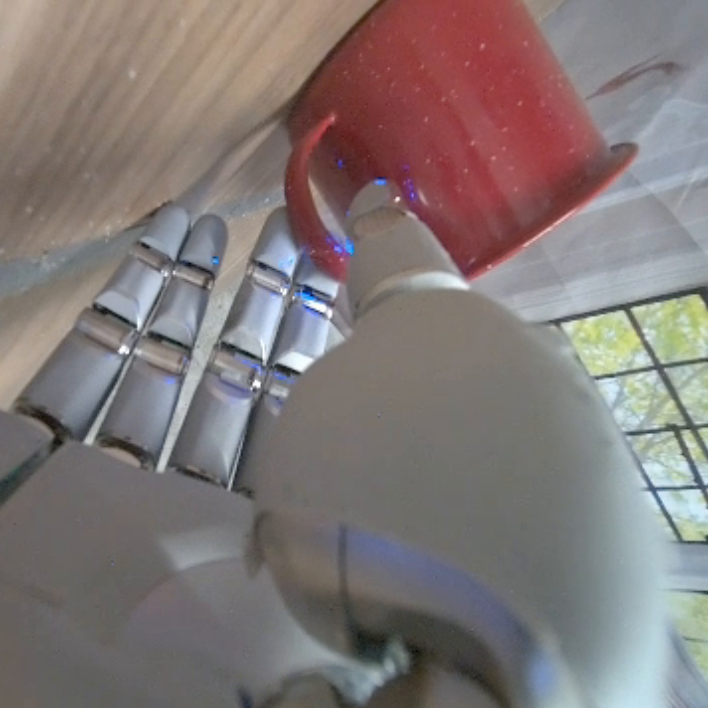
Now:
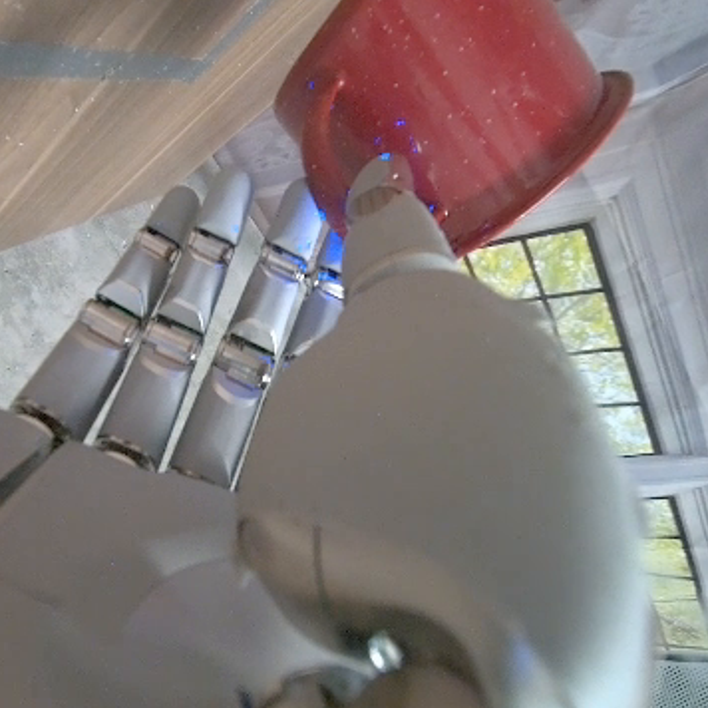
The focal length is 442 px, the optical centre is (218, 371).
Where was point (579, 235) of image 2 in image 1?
[695, 300]
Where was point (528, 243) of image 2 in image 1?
[632, 312]
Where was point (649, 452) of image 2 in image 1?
out of view
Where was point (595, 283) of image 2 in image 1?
out of view
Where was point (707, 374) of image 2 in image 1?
out of view
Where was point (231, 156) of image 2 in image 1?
hidden
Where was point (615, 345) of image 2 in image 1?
out of view
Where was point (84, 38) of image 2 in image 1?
[215, 200]
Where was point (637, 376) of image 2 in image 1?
out of view
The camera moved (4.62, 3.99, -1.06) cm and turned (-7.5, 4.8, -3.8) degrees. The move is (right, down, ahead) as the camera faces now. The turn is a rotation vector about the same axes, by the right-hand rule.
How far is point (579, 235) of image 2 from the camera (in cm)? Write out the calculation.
Match in image 1: (695, 300)
Lens distortion: small, but non-square pixels can throw off triangulation
Depth by eye ≈ 45.0 cm
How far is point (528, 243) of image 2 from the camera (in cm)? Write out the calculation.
Match in image 1: (632, 312)
Lens distortion: small, but non-square pixels can throw off triangulation
Depth by eye ≈ 47.3 cm
